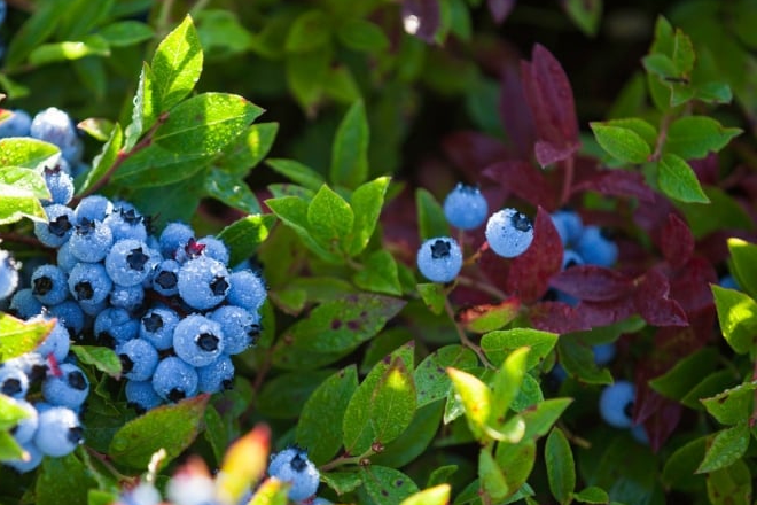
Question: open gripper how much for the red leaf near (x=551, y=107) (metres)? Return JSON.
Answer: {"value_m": 0.009}

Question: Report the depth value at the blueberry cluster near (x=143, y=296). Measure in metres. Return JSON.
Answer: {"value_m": 0.287}

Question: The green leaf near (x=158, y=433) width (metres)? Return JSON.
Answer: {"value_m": 0.009}

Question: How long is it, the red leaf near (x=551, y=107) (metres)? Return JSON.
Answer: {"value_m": 0.025}

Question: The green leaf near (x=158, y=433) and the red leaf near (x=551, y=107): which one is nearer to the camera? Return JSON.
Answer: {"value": "green leaf"}

